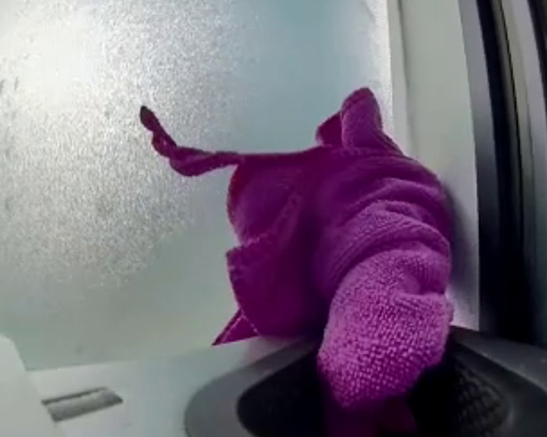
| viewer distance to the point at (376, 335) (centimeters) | 7 |
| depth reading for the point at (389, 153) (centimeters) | 9 |
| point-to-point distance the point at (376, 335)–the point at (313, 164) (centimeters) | 6 |
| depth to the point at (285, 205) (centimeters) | 9 |
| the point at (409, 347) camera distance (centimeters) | 6 |
